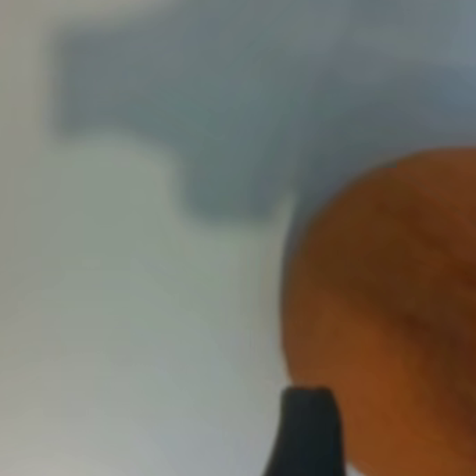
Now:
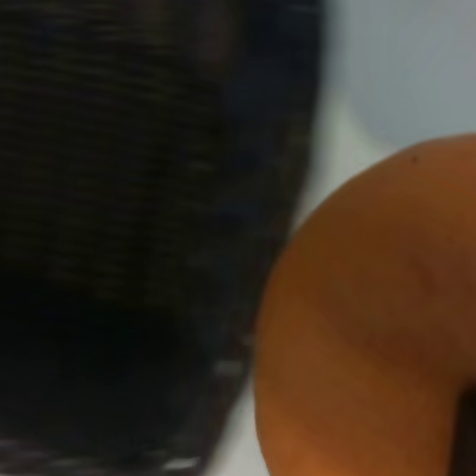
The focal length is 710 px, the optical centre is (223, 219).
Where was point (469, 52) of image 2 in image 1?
out of view
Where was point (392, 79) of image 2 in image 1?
out of view
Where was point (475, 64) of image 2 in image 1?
out of view
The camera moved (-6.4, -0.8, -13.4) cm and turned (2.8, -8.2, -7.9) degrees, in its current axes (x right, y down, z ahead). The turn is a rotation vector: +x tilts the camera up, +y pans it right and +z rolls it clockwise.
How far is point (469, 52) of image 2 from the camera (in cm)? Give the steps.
Same point in image 1: out of view, so can't triangulate
Estimated depth ~ 26.6 cm
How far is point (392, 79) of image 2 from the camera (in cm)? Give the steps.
Same point in image 1: out of view, so can't triangulate
Estimated depth ~ 26.6 cm
